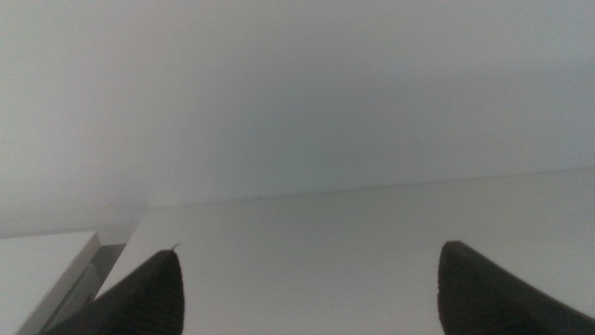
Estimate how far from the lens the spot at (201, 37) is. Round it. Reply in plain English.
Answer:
Its depth is about 57 centimetres.
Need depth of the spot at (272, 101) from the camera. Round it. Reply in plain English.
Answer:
61 centimetres.
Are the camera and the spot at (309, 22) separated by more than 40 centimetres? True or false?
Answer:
true
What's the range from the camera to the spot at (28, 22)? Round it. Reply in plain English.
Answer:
The spot at (28, 22) sits about 55 centimetres away.
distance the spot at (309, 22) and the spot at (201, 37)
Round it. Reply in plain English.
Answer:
The distance is about 15 centimetres.
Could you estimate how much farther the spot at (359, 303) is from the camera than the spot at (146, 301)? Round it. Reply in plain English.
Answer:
By about 32 centimetres.
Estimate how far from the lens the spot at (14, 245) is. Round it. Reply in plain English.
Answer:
Roughly 58 centimetres from the viewpoint.
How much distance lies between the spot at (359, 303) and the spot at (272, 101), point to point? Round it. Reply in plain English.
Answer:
About 31 centimetres, straight-line.
